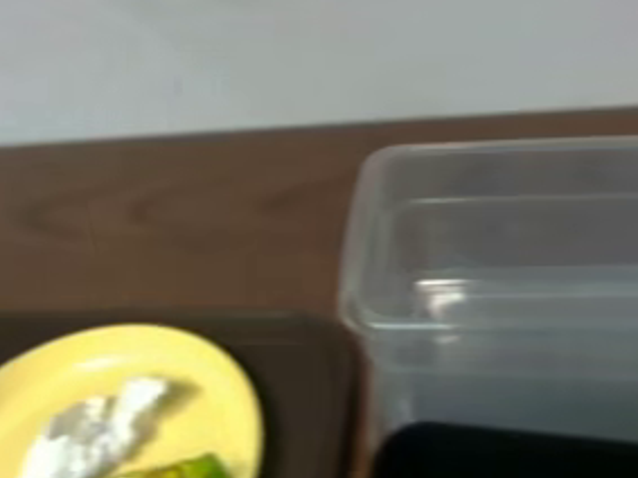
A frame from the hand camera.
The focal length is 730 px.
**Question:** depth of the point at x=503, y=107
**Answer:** 58.9 centimetres.

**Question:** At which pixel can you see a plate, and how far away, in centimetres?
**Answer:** x=217, y=402, 39.8 centimetres

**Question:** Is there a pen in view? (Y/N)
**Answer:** N.

